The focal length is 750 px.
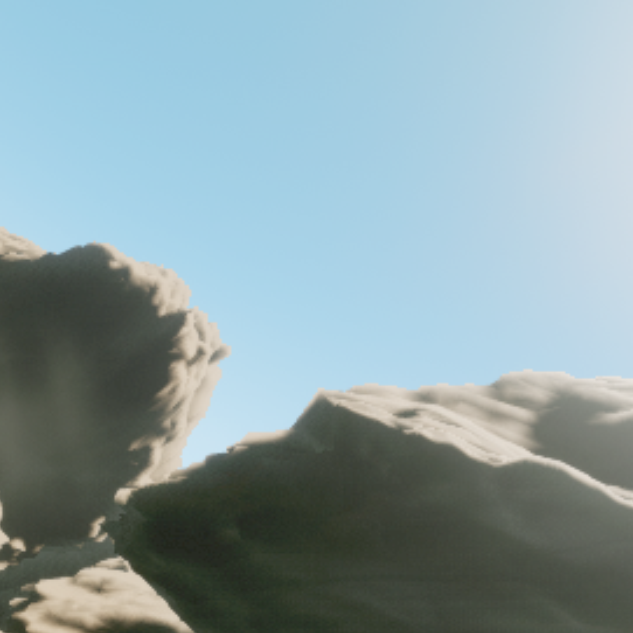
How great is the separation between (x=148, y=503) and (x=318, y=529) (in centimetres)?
442

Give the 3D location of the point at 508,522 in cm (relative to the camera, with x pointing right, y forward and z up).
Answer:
(452, 1840, -507)

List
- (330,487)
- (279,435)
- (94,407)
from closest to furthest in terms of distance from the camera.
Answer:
(330,487) < (279,435) < (94,407)

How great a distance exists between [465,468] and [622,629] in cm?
604

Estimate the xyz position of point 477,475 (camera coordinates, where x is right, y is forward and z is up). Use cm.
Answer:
(364, 1766, -378)

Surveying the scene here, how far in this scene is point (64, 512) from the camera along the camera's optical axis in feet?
179

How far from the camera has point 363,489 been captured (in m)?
18.2

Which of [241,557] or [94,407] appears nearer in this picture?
[241,557]

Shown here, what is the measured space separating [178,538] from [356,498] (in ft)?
15.6

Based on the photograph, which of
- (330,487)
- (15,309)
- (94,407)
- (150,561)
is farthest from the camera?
(94,407)

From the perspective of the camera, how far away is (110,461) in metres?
55.5

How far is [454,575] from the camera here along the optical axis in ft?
61.0

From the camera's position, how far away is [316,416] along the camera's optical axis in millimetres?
20671

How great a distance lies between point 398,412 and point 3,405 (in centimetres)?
3270

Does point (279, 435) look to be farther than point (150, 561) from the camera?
Yes

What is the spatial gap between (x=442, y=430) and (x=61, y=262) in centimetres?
3753

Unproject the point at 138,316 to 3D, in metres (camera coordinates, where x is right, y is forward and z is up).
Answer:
(-12.93, 52.64, -0.23)

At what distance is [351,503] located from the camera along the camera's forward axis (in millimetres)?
17978

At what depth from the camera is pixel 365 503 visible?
18081 mm

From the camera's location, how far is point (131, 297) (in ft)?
167

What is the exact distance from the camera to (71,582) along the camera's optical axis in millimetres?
44843

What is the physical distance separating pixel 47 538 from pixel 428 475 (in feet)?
151

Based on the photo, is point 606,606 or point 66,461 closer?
point 606,606
